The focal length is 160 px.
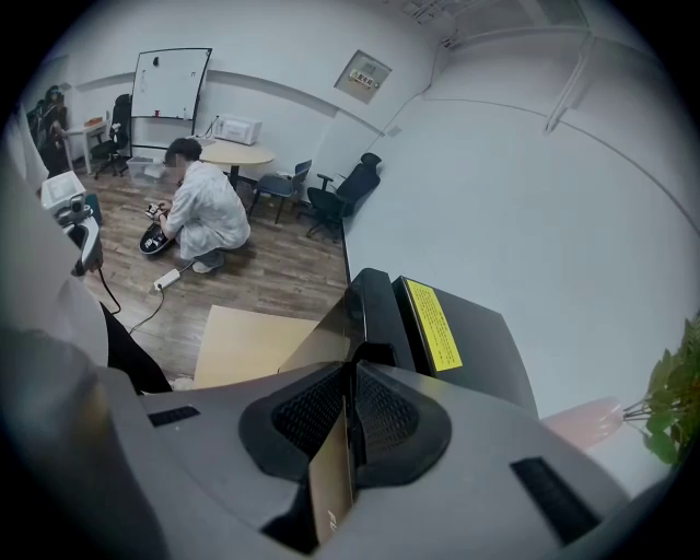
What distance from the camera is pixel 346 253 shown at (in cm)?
213.3

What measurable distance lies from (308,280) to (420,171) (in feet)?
4.781

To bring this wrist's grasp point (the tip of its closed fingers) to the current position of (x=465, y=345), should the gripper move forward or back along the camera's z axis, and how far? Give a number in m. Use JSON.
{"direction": "forward", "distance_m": 0.030}

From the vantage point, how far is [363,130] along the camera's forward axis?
5.498ft

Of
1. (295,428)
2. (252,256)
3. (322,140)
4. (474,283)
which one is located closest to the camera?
(295,428)

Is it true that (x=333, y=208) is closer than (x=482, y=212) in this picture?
No

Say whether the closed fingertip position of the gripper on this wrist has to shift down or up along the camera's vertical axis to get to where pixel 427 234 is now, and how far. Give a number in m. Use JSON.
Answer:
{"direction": "up", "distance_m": 0.372}

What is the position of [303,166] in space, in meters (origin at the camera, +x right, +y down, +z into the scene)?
(-0.520, -1.240, 1.546)

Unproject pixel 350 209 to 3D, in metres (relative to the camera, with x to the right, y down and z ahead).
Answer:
(-0.014, -0.908, 1.988)

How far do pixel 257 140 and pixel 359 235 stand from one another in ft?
5.812

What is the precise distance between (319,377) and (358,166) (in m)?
2.408

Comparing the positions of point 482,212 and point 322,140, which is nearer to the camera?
point 482,212

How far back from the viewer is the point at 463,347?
13.4 centimetres

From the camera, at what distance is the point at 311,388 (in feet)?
0.246

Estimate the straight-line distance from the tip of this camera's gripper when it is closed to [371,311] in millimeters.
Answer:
39

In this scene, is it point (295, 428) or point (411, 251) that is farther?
point (411, 251)

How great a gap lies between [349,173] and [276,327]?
7.688 ft

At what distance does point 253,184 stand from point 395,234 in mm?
2194

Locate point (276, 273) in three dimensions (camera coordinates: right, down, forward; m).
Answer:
(-0.724, -0.073, 1.509)

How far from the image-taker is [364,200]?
2.027 metres

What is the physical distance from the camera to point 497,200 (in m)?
0.642

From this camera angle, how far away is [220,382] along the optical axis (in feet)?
1.124

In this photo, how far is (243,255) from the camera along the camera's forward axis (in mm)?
1418

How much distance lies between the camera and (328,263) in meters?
1.970

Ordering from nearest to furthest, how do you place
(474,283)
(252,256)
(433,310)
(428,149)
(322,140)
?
1. (433,310)
2. (474,283)
3. (428,149)
4. (252,256)
5. (322,140)

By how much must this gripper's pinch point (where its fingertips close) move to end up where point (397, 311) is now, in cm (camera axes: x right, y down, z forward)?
(4.1, -3.1, 1.2)

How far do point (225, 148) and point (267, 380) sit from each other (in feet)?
6.490
